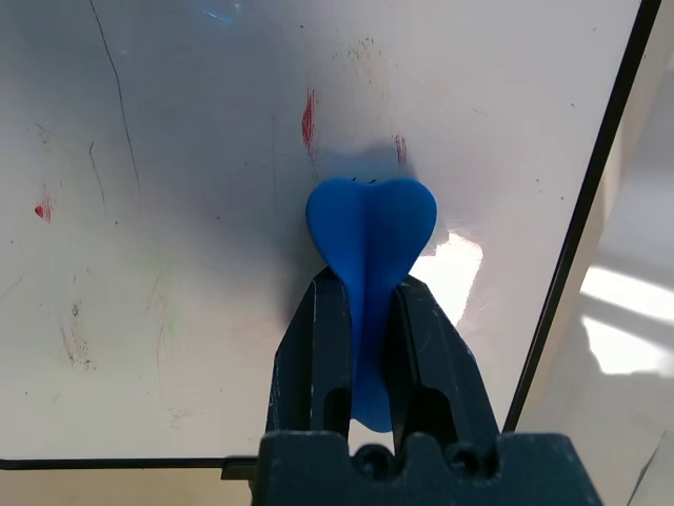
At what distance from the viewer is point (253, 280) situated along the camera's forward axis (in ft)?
0.455

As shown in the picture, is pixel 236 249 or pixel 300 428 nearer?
pixel 300 428

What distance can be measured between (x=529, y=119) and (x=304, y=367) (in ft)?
0.344

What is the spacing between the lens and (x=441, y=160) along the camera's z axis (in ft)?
0.431

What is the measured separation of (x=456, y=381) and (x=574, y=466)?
23 millimetres

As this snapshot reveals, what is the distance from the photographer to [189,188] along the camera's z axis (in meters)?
0.121

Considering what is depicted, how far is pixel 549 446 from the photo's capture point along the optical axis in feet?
0.208

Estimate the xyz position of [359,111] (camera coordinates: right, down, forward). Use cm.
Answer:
(0.8, -4.1, 11.9)

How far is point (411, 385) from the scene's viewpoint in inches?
3.14

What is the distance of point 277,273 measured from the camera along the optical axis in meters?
0.140

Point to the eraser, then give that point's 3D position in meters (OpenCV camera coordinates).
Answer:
(371,227), at (0.010, -0.007, 0.109)

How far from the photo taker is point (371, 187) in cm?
11.0

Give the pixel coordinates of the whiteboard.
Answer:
[158,264]

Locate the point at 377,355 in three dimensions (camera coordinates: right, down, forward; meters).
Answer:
(0.012, 0.027, 0.109)

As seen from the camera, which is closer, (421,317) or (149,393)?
(421,317)

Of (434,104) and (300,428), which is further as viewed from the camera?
(434,104)

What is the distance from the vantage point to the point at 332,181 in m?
0.110

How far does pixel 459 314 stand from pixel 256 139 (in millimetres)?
103

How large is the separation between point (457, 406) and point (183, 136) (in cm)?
9.6
